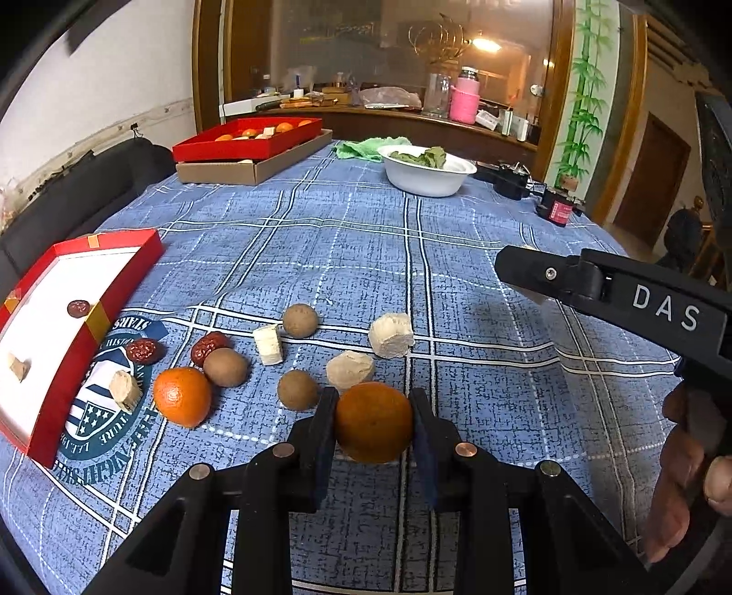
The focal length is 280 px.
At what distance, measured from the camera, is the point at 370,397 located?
0.104 metres

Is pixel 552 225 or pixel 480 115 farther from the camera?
pixel 480 115

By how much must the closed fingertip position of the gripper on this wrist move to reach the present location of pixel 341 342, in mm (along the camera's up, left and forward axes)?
(23, 17, 53)

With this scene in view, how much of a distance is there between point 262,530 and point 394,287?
0.197 metres

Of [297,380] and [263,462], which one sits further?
[297,380]

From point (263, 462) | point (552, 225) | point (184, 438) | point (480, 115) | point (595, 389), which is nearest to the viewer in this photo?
point (263, 462)

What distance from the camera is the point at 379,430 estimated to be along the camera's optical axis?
9.9 centimetres

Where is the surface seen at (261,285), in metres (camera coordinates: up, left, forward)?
(0.031, 0.085, 0.211)

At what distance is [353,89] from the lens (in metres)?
0.751

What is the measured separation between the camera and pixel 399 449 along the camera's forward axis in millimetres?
103

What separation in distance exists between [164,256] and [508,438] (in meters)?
0.347

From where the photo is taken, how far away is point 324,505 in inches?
4.47

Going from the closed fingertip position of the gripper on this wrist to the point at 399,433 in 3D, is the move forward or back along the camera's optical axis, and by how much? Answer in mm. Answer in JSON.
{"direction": "back", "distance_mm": 30}

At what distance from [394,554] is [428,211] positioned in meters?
0.342

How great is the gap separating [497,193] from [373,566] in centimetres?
54.4

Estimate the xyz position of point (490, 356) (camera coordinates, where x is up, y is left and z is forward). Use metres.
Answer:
(-0.022, -0.085, 0.181)

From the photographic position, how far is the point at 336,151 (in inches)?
20.54

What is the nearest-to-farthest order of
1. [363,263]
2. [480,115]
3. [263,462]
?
[263,462]
[363,263]
[480,115]

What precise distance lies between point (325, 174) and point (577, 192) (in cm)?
89.6

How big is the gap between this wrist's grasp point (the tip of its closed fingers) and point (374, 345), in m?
0.044

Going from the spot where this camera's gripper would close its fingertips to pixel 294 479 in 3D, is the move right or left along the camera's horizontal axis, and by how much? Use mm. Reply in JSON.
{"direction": "left", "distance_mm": 20}

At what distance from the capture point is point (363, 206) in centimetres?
32.3

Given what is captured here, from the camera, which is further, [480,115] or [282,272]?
[480,115]

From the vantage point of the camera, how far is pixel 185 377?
0.123m

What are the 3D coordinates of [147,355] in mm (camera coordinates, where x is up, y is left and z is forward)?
(-21, 150, 148)

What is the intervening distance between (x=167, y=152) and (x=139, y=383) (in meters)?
1.374

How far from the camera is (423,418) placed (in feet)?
0.317
